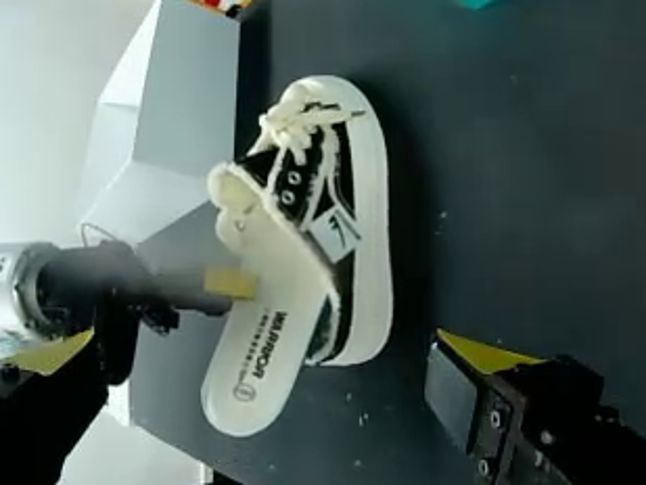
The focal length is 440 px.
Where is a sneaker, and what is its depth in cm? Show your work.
Position in the image: (302, 203)
Opposite edges: (237, 254), (387, 259)
Span in pixels = √((387 - 237)² + (259 - 254)²) = 150 px
Real span ≈ 11.2 cm
Depth = focal length · real span / span in pixels = 440 · 11.2 / 150 = 32.9 cm
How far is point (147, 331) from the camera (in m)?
0.75
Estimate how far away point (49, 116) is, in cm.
173.9
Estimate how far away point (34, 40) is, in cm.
174.3
